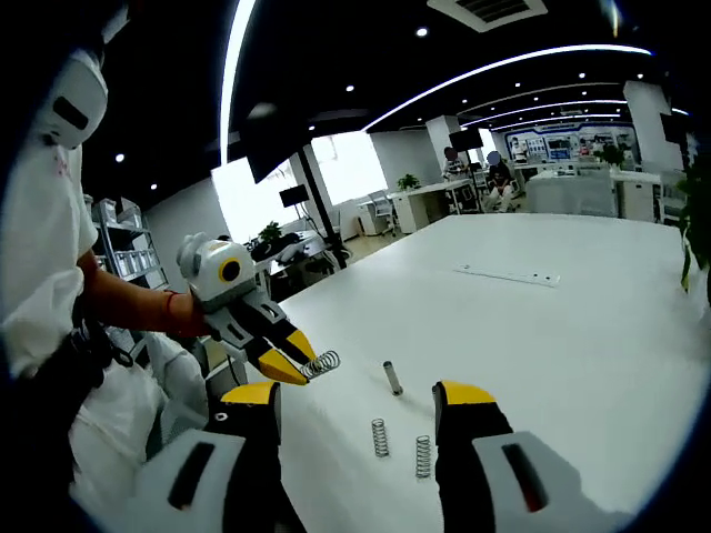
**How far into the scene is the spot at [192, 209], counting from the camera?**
Depth: 3485 millimetres.

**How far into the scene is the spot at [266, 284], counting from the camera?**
Depth: 2069 millimetres.

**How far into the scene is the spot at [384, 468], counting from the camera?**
Depth: 195 millimetres.

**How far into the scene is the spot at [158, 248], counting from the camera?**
Depth: 3204 millimetres.

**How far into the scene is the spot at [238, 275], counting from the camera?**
Depth: 233 millimetres.

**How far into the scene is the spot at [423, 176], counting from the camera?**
Depth: 5907 millimetres.

